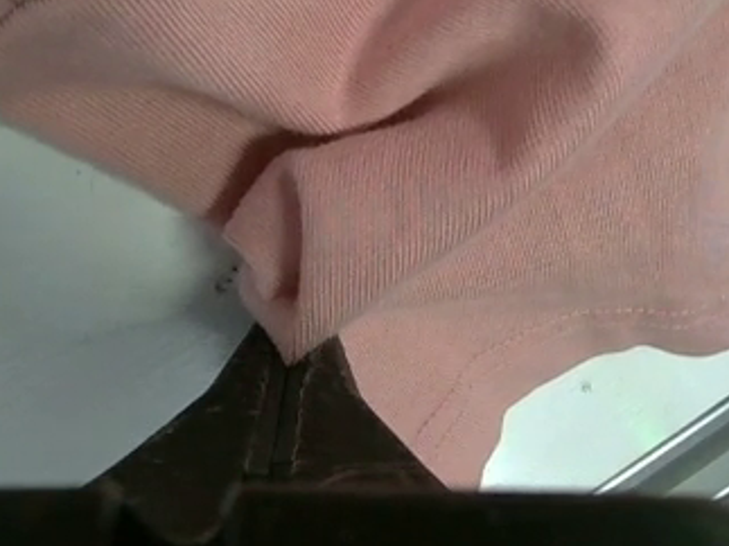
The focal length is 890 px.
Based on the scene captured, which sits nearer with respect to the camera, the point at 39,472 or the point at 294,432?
the point at 294,432

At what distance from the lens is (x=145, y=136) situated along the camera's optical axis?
11.6 cm

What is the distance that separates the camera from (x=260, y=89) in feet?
0.373

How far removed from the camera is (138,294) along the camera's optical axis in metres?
0.135

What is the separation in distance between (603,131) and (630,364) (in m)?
0.087

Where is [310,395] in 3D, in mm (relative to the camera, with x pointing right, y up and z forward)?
(-7, -15, 106)

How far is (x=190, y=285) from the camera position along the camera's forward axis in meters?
0.138

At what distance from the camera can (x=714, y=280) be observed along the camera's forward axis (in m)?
0.189

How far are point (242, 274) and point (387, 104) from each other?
0.033m

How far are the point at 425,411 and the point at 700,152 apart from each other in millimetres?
71

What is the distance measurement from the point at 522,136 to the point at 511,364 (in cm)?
6.9

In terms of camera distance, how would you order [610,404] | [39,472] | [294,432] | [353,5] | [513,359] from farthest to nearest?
[610,404] > [513,359] > [39,472] > [353,5] > [294,432]

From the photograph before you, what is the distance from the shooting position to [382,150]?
12.5cm

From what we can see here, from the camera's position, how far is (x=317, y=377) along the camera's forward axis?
114 mm

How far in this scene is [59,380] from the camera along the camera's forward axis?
0.137 metres

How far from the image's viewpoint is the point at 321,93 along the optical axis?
11.9 cm

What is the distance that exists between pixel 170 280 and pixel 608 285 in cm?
8.4

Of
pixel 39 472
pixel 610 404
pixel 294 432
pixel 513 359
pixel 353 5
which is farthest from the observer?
pixel 610 404

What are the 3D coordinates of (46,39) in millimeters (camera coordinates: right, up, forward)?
(-36, 26, 98)

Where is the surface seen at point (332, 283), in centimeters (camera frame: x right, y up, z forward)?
(-0.4, -0.1, 12.4)

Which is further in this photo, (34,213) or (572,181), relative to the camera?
(572,181)

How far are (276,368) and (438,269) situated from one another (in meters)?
0.038
